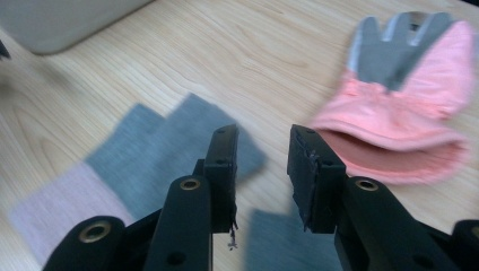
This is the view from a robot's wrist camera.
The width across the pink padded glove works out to 0.101 metres.
